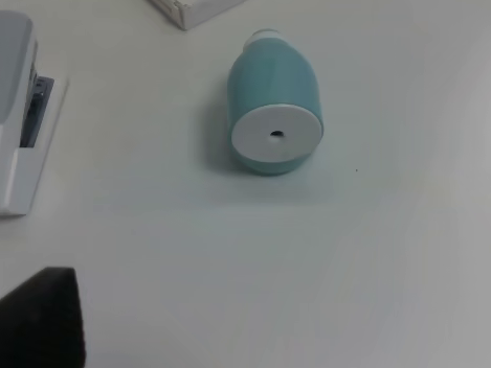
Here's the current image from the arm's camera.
remaining TCP advance to the grey-white stapler at pixel x=1, y=111 (mm)? Leave out the unit.
=> 273
remaining TCP advance to the sharpener at pixel x=273, y=106 (mm)? Leave out the unit.
=> 267
Give the lateral move that would center the gripper on the sharpener at pixel x=273, y=106. I need it in mm. Leave out the unit. Count right as positive.
=> -15
